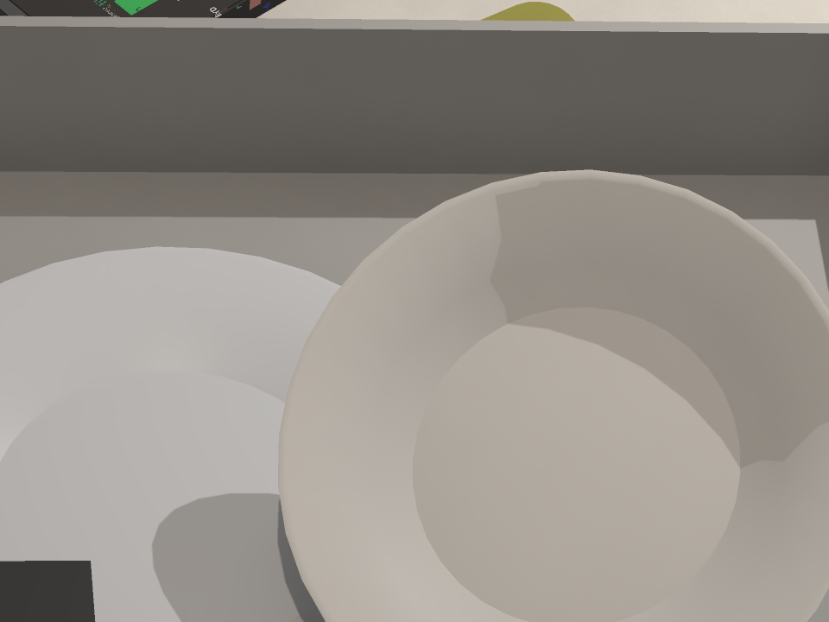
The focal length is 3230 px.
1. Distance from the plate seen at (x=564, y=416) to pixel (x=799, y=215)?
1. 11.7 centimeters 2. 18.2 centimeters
2
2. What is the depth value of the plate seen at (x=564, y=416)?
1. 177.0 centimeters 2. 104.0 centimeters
2
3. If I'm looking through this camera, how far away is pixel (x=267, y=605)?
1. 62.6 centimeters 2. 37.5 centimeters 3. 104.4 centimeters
3
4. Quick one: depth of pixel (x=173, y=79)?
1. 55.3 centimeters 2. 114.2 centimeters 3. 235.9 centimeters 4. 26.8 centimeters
2
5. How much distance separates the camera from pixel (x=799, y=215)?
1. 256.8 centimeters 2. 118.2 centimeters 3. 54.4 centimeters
2
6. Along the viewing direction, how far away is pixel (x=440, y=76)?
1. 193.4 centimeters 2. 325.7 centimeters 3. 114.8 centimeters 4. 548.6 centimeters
3
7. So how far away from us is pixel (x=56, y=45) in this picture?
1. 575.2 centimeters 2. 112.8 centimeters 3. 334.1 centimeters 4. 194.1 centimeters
2
